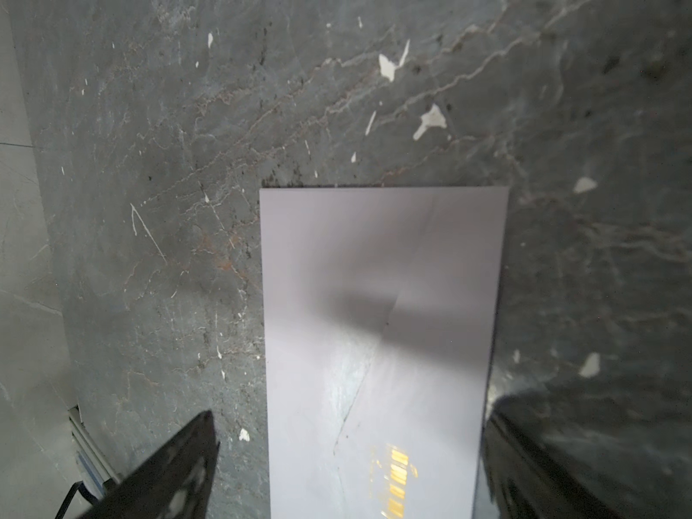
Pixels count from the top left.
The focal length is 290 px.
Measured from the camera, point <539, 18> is 7.4 centimetres away.
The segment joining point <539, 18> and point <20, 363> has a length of 76.4 centimetres.
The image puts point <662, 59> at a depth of 6.3 centimetres.
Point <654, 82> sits 6.4 centimetres from the camera.
